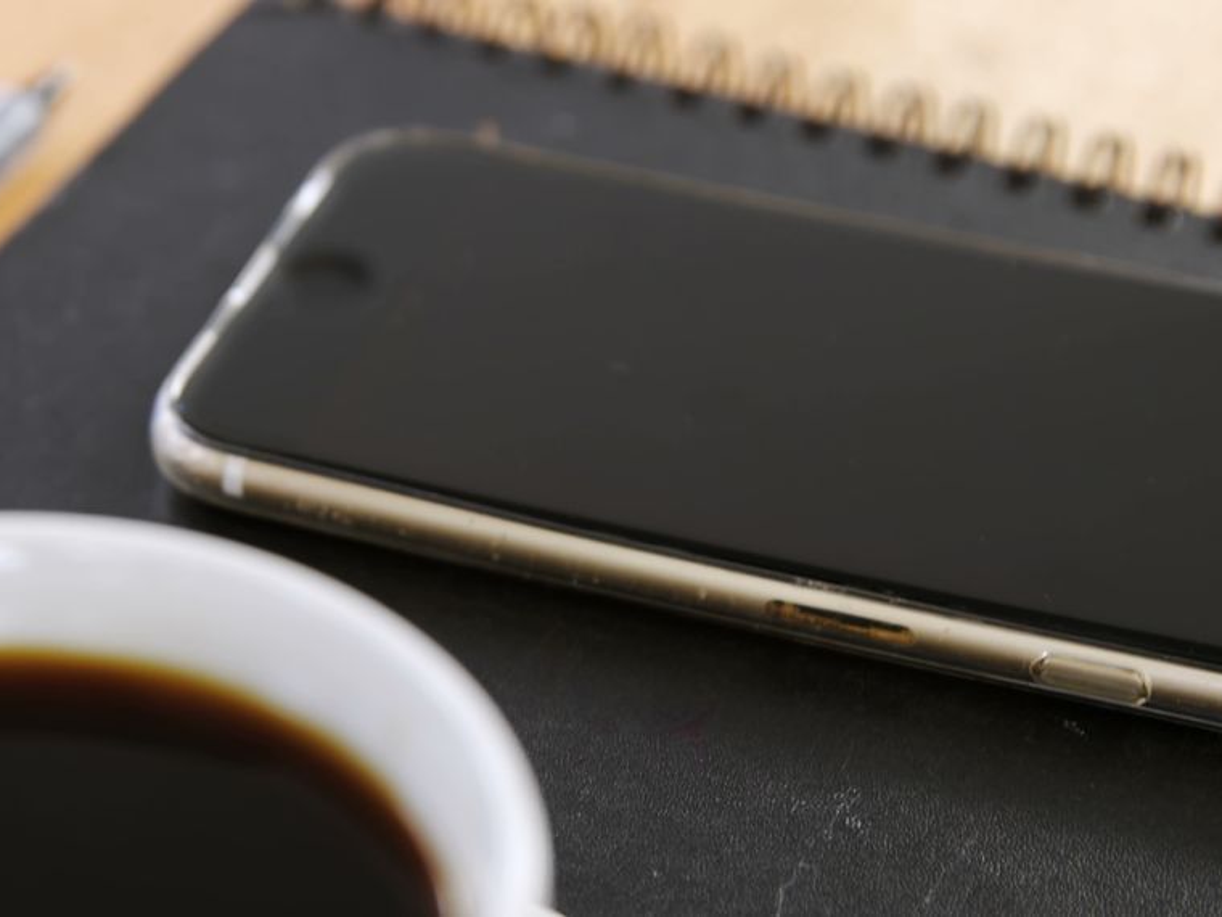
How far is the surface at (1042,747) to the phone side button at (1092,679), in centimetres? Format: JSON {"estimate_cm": 0.8}
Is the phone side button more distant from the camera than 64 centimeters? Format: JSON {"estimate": false}
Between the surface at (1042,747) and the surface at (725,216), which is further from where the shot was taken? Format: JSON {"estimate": "surface at (725,216)"}
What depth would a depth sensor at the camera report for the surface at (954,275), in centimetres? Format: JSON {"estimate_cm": 29.6}
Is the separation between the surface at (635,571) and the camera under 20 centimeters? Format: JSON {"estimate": false}
